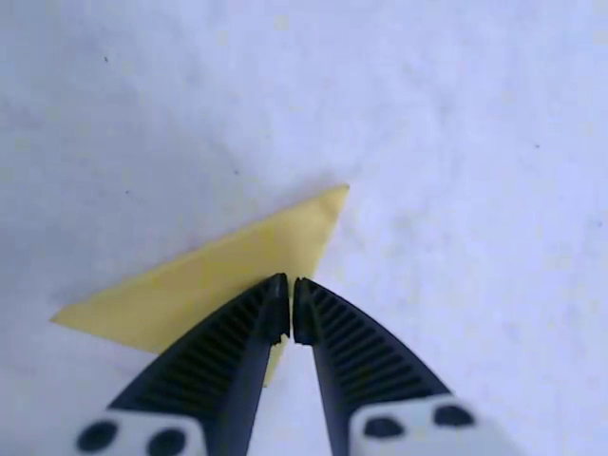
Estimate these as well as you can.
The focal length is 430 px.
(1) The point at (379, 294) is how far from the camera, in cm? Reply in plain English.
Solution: The estimated depth of the point at (379, 294) from the camera is 14.2cm.
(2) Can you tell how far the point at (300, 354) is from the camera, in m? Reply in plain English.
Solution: The point at (300, 354) lies at roughly 0.146m from the camera.
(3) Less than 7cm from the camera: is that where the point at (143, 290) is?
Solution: No.
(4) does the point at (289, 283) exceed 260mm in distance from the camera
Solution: No.
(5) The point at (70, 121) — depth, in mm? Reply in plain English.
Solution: The point at (70, 121) appears at a camera distance of 123mm.
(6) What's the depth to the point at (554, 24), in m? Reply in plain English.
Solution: Looking through the camera, the point at (554, 24) is about 0.127m away.
